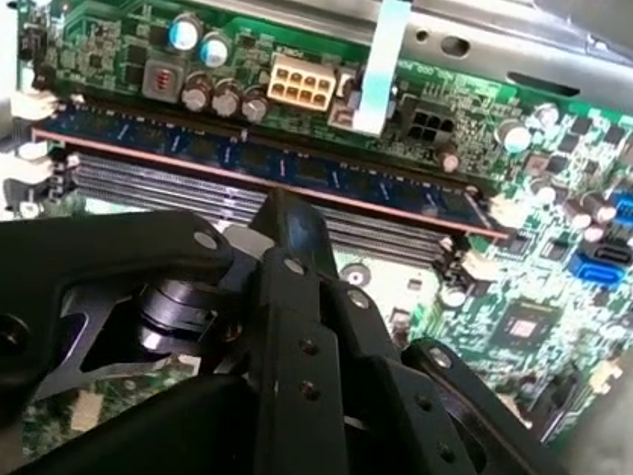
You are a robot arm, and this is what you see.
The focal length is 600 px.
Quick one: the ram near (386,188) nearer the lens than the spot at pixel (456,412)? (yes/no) no
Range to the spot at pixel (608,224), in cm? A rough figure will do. 22 centimetres
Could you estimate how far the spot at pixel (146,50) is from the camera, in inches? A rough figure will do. 7 inches
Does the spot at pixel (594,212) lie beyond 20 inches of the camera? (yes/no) no
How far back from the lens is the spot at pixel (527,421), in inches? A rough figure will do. 10 inches
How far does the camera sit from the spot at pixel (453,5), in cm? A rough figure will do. 19 centimetres
